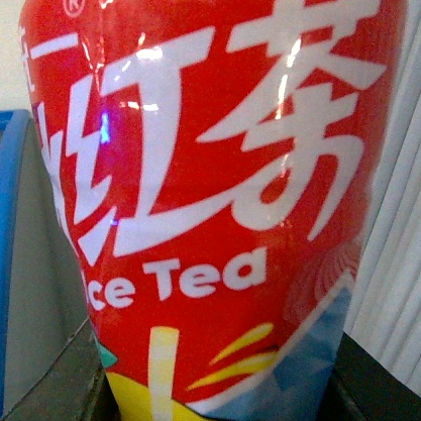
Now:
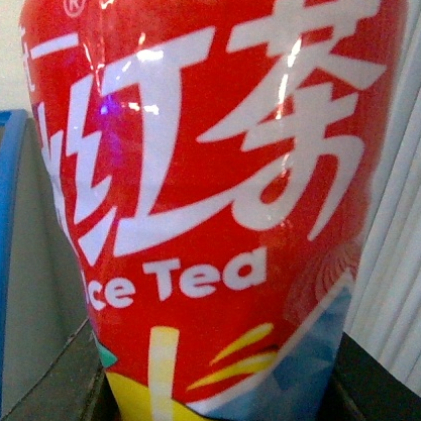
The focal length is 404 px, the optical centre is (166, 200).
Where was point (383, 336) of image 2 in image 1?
[384, 337]
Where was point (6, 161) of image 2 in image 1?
[7, 161]
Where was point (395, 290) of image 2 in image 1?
[396, 291]
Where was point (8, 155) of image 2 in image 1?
[9, 156]
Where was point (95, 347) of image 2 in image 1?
on the gripper
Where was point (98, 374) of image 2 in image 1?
on the gripper
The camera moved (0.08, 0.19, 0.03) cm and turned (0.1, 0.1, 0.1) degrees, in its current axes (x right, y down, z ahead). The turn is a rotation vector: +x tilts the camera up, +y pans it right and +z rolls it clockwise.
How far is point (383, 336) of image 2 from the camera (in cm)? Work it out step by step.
In image 1: (384, 337)
Lens distortion: small
Corrected for the turn = (384, 337) rotated by (-0.1, -0.1, -0.1) degrees = (383, 337)
Shift in y = 337 - 336 = 1 px, too small to triangulate
Depth by eye ≈ 56.2 cm
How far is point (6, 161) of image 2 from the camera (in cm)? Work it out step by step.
In image 1: (7, 161)
Lens distortion: small
Corrected for the turn = (7, 161) rotated by (-0.1, -0.1, -0.1) degrees = (6, 162)
Shift in y = 162 - 161 = 1 px, too small to triangulate
Depth by eye ≈ 57.7 cm
